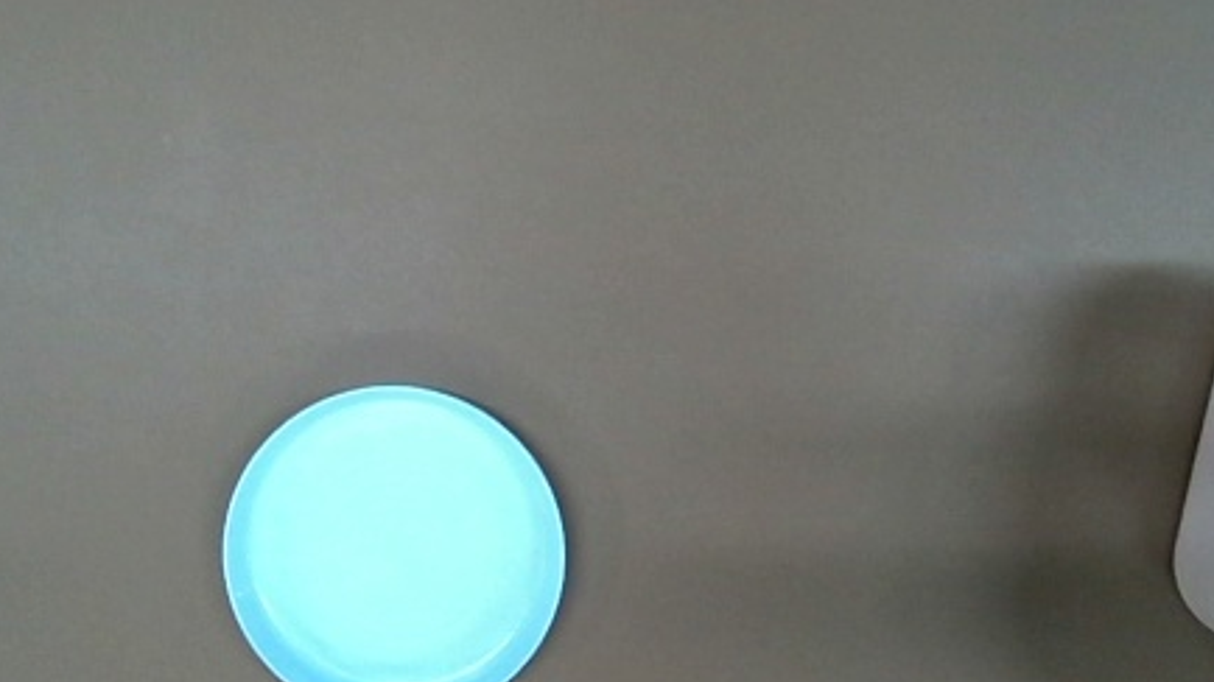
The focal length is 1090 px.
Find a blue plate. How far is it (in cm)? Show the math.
Pixel: (393, 535)
Endpoints: (225, 554), (563, 554)
Span in the image = 563 − 225 = 338 px
True span ≈ 18.7 cm
Depth = focal length × true span ÷ span in the image = 1090 × 18.7 ÷ 338 = 60.3 cm
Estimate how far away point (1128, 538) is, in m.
0.607
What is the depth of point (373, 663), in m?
0.609
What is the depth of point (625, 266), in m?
0.596
